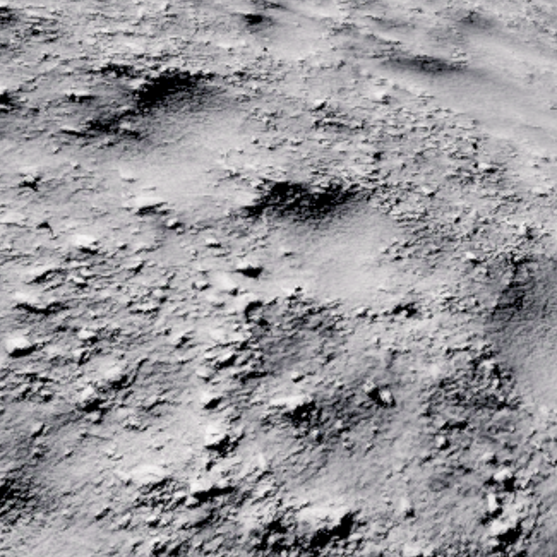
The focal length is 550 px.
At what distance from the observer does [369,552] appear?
156cm

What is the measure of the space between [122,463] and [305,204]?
1.60 metres

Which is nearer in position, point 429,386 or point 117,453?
point 117,453

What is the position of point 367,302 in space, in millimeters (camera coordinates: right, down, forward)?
(385, 116, 2375)

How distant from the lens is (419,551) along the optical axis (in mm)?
1599

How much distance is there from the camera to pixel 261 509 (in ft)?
5.18

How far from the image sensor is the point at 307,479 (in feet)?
5.55

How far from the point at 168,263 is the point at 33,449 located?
930 millimetres

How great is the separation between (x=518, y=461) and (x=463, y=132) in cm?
248

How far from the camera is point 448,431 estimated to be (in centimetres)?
197

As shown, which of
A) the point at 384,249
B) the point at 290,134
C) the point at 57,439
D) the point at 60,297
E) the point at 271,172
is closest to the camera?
the point at 57,439

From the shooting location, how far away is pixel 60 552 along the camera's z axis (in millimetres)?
1363

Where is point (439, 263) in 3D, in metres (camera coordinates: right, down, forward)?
(0.79, -0.06, 2.71)

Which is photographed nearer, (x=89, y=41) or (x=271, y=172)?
(x=271, y=172)

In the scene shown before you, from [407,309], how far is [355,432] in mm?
733

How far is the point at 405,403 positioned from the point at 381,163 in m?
1.64

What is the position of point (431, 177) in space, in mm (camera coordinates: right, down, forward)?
(877, -555, 3267)

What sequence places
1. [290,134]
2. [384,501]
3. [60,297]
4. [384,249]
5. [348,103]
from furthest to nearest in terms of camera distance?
[348,103] → [290,134] → [384,249] → [60,297] → [384,501]

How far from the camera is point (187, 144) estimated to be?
2.85 meters

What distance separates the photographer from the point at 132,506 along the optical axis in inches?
58.9

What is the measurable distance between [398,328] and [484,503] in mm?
787

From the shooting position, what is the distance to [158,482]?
157 centimetres

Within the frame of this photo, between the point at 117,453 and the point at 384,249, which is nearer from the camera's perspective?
the point at 117,453
